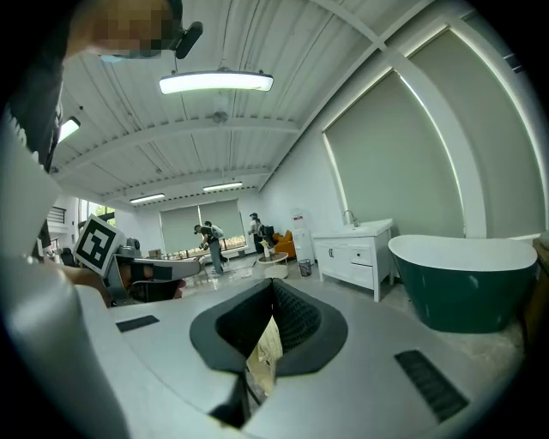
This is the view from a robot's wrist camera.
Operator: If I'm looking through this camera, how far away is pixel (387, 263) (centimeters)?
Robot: The depth is 113.9 cm.
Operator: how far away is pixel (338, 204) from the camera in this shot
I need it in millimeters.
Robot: It's about 2004 mm away.
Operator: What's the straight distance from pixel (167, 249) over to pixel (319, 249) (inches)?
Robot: Approximately 208.1 in.
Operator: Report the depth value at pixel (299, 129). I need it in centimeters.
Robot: It's 215.9 cm away.
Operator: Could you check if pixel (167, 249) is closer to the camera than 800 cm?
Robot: Yes.
